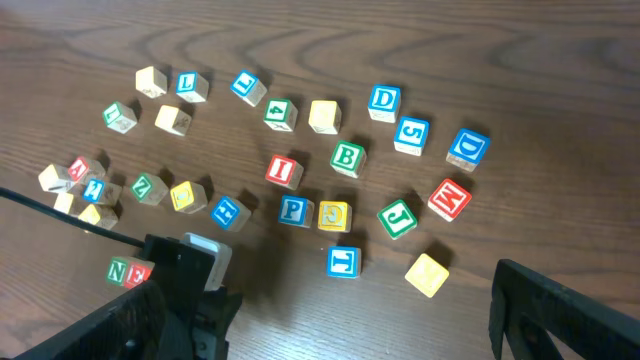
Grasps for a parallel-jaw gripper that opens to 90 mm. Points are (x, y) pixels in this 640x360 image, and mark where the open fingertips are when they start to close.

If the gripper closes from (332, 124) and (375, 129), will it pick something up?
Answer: No

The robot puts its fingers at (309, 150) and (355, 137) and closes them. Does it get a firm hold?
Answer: No

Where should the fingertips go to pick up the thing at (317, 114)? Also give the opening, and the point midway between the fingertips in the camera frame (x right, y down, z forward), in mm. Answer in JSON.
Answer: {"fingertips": [[305, 127], [350, 115]], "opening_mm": 58, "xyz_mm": [13, -70, 398]}

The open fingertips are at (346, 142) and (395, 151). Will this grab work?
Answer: No

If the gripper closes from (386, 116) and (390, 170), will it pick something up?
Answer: No

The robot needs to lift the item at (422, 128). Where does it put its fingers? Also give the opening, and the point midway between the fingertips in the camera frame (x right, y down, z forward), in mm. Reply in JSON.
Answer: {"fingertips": [[389, 134], [435, 145]], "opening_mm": 52, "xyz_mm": [106, -43, 364]}

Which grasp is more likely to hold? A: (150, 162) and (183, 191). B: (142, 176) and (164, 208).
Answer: B

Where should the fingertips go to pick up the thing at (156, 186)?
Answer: [[141, 208], [173, 183]]

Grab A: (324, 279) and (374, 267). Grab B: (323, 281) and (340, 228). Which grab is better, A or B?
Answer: A

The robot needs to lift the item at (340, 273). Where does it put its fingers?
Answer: [[324, 260], [372, 262]]

